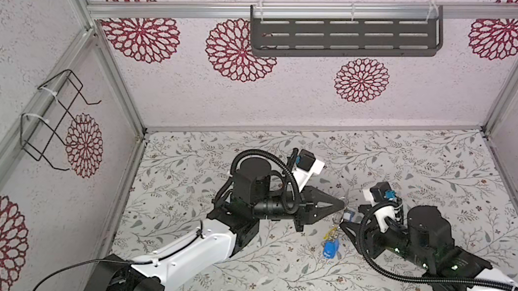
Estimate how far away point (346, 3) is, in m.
0.945
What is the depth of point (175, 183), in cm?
110.5
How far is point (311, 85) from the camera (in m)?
1.160
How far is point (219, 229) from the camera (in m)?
0.611
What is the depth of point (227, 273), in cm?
92.1
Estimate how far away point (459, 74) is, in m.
1.130
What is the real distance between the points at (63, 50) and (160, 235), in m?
0.516
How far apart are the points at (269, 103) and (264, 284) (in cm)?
57.4
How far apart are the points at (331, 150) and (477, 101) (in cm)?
50.6
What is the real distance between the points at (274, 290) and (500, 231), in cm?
62.6
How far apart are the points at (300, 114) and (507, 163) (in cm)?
69.2
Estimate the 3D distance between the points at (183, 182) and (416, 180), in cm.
69.8
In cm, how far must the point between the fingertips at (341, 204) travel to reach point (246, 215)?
20.1
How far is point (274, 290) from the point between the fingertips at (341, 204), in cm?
30.5
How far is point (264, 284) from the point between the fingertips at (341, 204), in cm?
31.5
